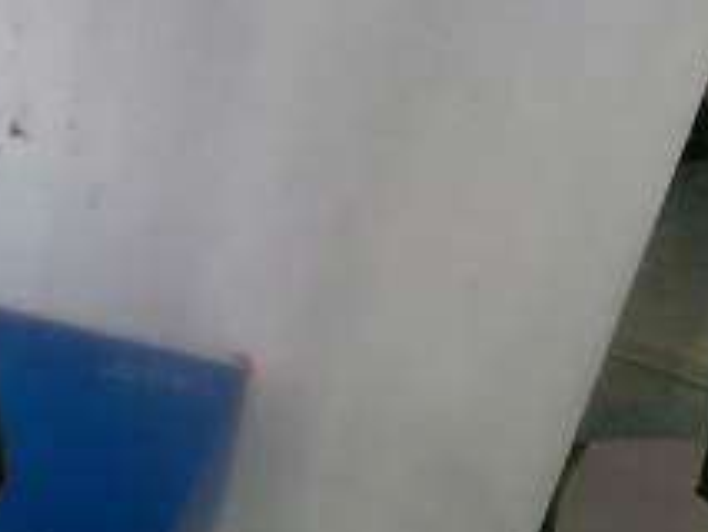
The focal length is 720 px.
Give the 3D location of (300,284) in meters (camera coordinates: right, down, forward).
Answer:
(-0.023, 0.008, 0.298)

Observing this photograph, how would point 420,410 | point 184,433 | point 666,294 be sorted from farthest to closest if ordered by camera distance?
point 666,294, point 420,410, point 184,433

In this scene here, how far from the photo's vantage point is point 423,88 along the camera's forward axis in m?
0.278

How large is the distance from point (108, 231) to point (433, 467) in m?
0.173

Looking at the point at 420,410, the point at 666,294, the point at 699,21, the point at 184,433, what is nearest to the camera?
the point at 184,433

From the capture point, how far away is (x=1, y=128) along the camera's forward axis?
11.28 inches

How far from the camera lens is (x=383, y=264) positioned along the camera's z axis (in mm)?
295

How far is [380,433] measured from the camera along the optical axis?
31.2cm

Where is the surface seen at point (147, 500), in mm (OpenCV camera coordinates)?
(-62, 70, 206)

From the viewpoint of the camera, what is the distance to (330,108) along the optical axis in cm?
28.1

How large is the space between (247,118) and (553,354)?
155 millimetres

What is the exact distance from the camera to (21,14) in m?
0.276

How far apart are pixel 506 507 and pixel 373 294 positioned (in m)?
0.113

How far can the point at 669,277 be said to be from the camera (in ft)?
1.265

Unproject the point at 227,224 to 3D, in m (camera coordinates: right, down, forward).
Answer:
(-0.052, -0.017, 0.293)

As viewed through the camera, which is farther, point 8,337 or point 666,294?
point 666,294

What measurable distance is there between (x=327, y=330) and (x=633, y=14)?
0.161 m

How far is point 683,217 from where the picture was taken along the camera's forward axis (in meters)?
0.398

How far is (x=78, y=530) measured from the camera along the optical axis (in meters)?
0.185

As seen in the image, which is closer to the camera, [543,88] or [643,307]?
[543,88]

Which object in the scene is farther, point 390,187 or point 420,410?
point 420,410

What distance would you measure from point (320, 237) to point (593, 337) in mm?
116

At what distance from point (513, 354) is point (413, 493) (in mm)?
77
